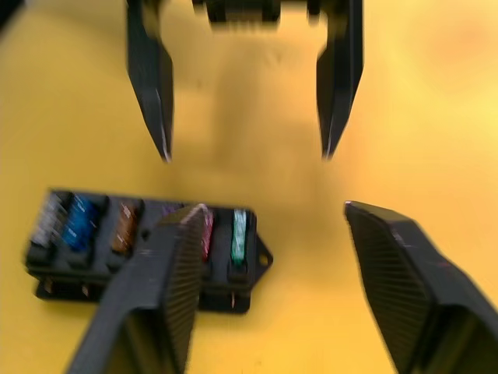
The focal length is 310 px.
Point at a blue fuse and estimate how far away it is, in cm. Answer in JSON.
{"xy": [83, 212], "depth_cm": 13.2}
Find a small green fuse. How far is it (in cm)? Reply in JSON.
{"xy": [239, 214], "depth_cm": 13.9}
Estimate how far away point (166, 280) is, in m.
0.061
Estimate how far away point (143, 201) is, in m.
0.139
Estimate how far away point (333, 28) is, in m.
0.135
